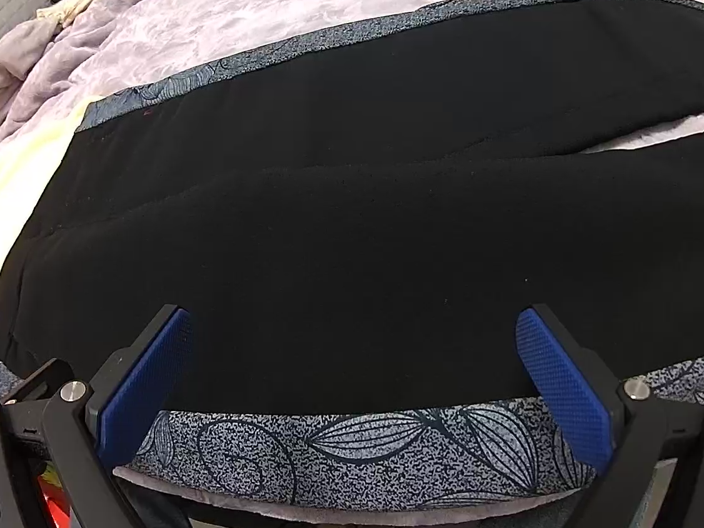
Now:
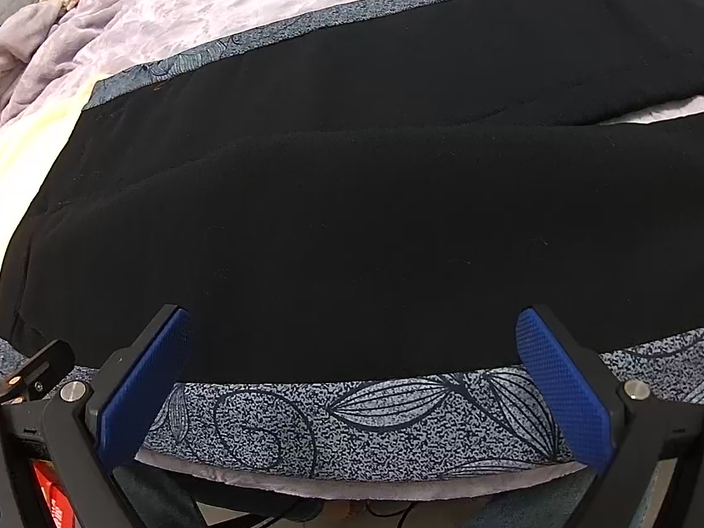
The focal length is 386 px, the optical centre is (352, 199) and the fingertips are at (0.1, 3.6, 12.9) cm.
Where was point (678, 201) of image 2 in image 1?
[668, 231]
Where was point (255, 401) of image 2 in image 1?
[236, 430]
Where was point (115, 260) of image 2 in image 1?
[105, 288]
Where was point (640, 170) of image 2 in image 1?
[628, 201]
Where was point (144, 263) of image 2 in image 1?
[132, 292]
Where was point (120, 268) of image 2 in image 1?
[110, 296]
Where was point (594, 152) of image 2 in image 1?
[584, 184]
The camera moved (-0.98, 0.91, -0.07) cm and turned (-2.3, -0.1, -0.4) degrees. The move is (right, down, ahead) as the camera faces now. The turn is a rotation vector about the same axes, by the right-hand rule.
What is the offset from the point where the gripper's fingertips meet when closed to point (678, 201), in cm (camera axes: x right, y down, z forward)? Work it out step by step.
Match in image 1: (668, 231)
Lens distortion: too large to triangulate
Estimated depth ≈ 12.8 cm
Right of the camera ≈ 14.7 cm
Down from the camera ≈ 0.1 cm
Offset = (right, down, depth) − fingertips = (14.7, 0.1, 12.8) − (0.1, 3.6, 12.9) = (14.6, -3.5, -0.1) cm
Between the fingers? no
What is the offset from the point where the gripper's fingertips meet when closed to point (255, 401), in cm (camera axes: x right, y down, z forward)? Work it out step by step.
Match in image 1: (236, 430)
Lens distortion: too large to triangulate
Estimated depth ≈ 15.5 cm
Right of the camera ≈ -4.4 cm
Down from the camera ≈ 9.2 cm
Offset = (right, down, depth) − fingertips = (-4.4, 9.2, 15.5) − (0.1, 3.6, 12.9) = (-4.5, 5.6, 2.6) cm
Between the fingers? no
